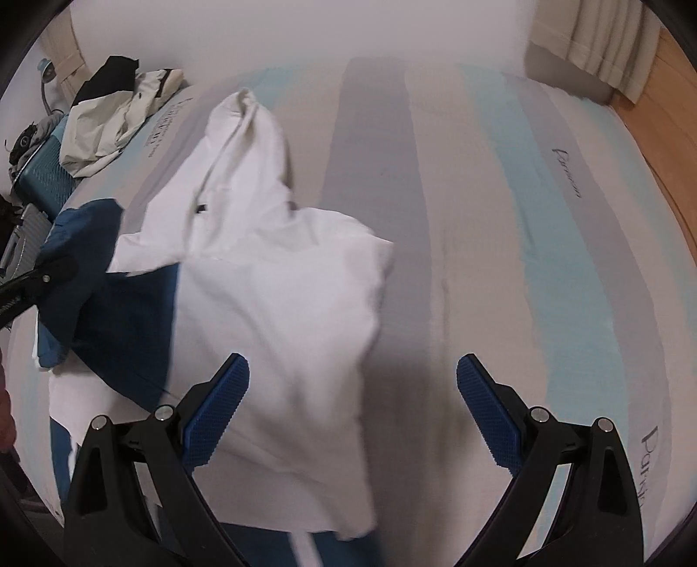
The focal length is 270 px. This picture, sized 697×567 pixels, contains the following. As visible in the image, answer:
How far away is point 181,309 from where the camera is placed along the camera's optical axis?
0.249 metres

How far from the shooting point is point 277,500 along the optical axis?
16.7 cm

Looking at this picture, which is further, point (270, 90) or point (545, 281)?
point (270, 90)

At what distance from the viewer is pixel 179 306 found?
0.819ft

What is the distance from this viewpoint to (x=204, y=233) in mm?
321

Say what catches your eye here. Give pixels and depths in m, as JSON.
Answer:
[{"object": "bed", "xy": [501, 218], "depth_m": 0.311}]

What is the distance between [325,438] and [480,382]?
0.508 ft

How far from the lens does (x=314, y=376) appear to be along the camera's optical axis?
0.220m

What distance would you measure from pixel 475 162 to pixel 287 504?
50.1 centimetres

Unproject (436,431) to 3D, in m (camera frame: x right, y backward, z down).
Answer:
(0.070, -0.201, 0.126)

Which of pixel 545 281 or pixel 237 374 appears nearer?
pixel 237 374

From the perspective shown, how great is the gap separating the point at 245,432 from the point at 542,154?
2.091 feet

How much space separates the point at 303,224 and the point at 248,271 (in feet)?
0.272

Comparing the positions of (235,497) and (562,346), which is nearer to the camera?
(235,497)

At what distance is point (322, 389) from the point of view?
0.214 metres

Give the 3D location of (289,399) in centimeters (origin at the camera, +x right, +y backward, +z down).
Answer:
(-5.8, -21.2, 9.7)

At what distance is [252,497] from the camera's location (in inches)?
6.62

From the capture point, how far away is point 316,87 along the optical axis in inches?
20.35
